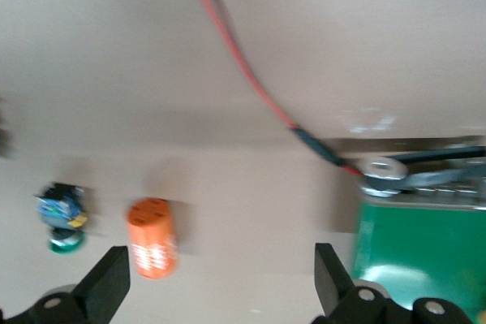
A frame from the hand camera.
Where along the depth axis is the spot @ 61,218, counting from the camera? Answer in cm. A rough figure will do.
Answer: roughly 34cm
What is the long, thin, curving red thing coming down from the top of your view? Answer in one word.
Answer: Wire
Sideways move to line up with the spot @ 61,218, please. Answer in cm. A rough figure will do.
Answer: 19cm to the left
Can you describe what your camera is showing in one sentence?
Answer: My gripper fingers are in front of a pale surface with an orange cylinder, a small blue, black and teal object, and a shiny green block with metal fittings and a red cable leading to it.
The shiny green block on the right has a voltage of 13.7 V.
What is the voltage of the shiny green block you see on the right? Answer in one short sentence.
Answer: Its voltage is 13.7 V.
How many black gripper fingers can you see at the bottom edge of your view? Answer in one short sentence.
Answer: I can see two black gripper fingers.
